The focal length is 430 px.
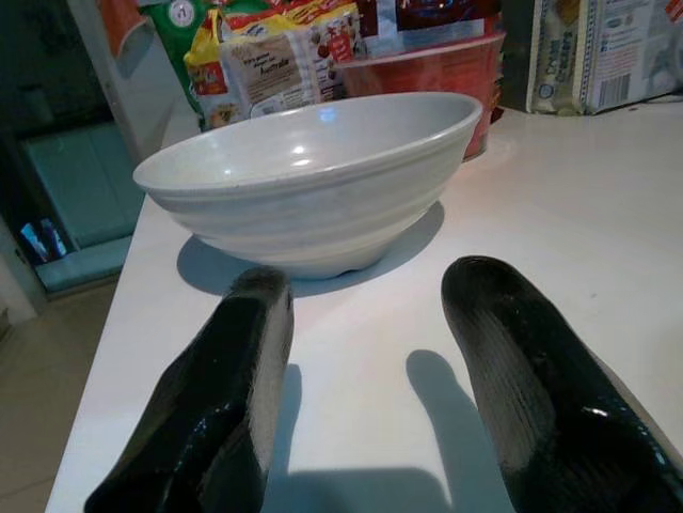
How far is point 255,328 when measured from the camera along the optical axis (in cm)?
7.6

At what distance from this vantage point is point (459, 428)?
0.12 m

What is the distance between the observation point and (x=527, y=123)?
412 millimetres

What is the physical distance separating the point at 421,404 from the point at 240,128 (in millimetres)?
207

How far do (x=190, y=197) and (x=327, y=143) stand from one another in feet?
0.48

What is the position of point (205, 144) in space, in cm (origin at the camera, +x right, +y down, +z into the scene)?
(-8.0, -6.2, 25.5)

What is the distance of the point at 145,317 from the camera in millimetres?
212

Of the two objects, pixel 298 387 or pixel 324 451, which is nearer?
pixel 324 451

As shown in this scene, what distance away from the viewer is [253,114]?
35.5 centimetres

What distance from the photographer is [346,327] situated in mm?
175

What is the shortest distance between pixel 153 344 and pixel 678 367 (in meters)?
0.19

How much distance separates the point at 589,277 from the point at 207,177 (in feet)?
0.65

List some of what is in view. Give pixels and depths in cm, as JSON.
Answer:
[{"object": "bowl", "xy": [308, 176], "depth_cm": 13.6}]

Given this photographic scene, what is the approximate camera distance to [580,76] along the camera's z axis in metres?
0.39

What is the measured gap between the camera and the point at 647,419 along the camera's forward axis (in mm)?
60

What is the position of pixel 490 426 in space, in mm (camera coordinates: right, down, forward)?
(32, 38, 91)

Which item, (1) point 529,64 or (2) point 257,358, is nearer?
(2) point 257,358

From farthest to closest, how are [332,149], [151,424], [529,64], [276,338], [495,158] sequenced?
[529,64]
[495,158]
[332,149]
[276,338]
[151,424]
